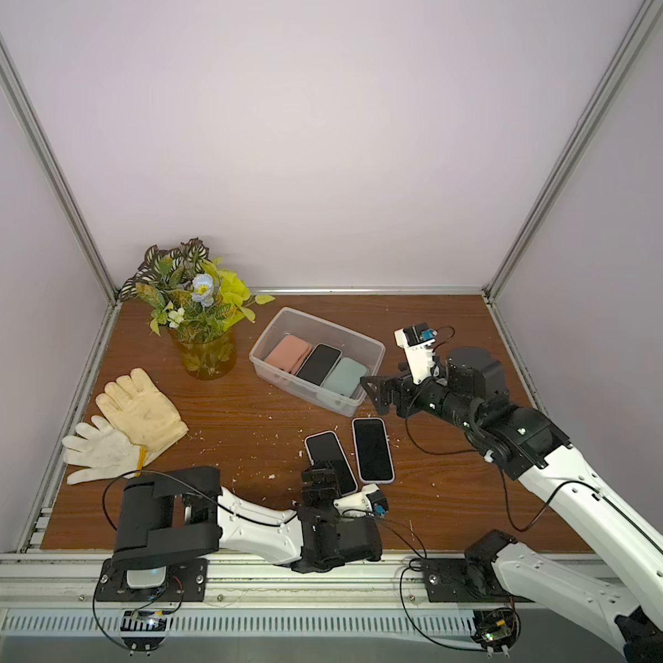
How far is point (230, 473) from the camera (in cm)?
88.8
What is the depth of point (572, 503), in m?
0.449
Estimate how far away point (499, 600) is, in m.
0.725
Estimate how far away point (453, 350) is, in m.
0.562
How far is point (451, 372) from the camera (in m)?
0.542
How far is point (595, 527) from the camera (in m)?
0.434
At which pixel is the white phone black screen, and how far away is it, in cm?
(371, 437), 91.8 cm
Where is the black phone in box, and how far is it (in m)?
(317, 368), 1.046 m
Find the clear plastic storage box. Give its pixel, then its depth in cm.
(325, 364), 104.8 cm
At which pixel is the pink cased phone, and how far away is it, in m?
(289, 354), 1.066 m
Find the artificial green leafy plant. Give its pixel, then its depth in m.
(194, 297), 0.871 m
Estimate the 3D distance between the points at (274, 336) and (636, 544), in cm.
81.2
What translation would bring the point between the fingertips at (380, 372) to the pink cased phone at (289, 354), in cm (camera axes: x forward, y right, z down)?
33.6, -15.7, -0.8
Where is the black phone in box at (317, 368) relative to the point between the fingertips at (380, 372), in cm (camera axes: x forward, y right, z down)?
31.7, -8.6, 2.5
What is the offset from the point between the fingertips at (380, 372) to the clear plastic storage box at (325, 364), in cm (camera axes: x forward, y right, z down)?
31.8, -6.4, 1.7
